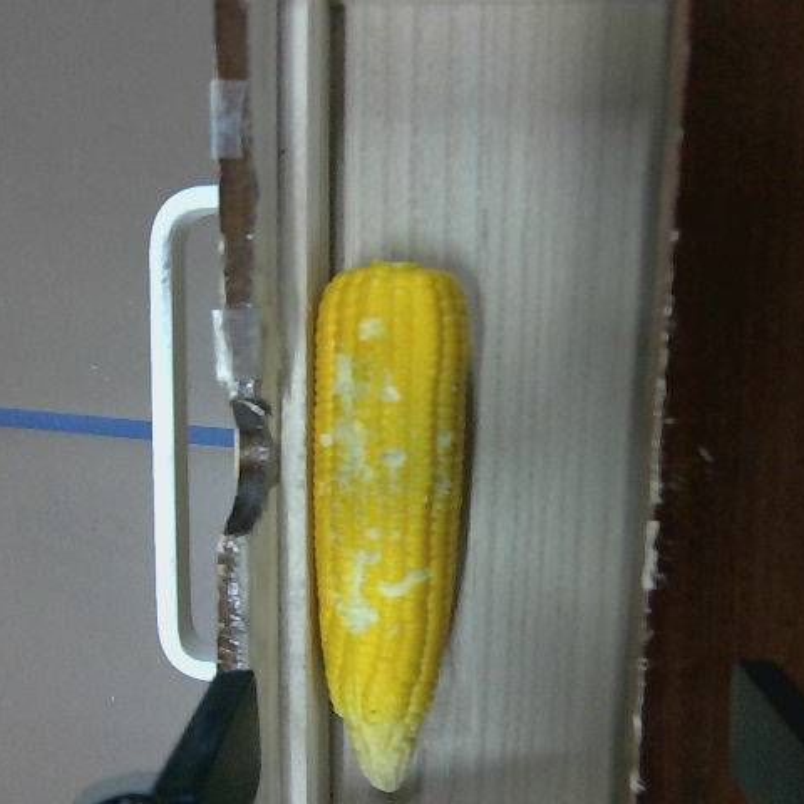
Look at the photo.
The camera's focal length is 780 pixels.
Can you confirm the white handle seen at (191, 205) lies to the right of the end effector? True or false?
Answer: false
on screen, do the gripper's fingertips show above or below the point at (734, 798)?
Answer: In the 2D image, the gripper's fingertips are above the point at (734, 798).
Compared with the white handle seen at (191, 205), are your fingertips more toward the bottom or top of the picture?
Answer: The fingertips are nearer the bottom of the picture than the white handle seen at (191, 205).
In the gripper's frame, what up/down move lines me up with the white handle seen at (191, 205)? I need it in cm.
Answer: Shift 11.1 centimeters up.
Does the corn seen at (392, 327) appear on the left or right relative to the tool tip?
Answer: Left, judging by the image.
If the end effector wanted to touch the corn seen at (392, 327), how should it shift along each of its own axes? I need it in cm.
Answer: It's 2.3 centimeters left, 7.2 centimeters up and 6.7 centimeters forward.
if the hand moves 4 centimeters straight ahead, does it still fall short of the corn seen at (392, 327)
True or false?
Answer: true
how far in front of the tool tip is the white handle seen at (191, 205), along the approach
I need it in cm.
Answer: Around 10.2 centimeters to go.
